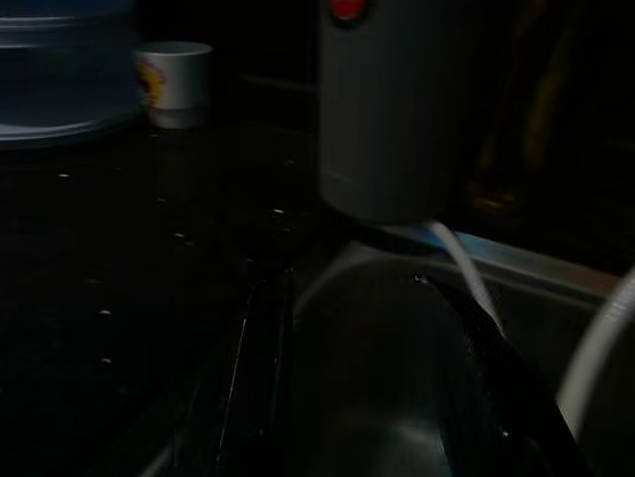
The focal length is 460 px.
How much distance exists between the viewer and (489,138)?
13.26 inches

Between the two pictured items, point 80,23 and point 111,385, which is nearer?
point 111,385

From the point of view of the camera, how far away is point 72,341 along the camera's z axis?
23.5 centimetres

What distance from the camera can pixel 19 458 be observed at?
0.183 m

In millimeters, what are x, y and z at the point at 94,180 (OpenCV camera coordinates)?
(-190, -49, 391)

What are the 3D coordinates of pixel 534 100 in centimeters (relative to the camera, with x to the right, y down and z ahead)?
(15.0, -9.5, 31.4)

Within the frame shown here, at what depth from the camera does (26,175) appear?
1.292ft

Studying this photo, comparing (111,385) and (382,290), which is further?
(382,290)

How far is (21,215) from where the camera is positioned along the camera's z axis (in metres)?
0.337

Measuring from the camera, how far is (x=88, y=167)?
1.353ft

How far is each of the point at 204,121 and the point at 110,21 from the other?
0.132 metres

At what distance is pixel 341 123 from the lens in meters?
0.321

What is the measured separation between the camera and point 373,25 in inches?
10.68

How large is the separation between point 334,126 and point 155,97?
0.811ft

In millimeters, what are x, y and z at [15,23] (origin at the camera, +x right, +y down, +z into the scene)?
(-261, -186, 393)

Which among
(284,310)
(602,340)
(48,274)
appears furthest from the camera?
(48,274)

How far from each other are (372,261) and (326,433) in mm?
153

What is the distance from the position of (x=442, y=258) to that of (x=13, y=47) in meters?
0.411

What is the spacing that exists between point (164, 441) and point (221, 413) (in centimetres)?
17.7

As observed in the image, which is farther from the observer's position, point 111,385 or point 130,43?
point 130,43

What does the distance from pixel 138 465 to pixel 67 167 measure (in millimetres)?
298

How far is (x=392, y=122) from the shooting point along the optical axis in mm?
302

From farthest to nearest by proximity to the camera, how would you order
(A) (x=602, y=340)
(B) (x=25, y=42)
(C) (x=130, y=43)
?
1. (C) (x=130, y=43)
2. (B) (x=25, y=42)
3. (A) (x=602, y=340)
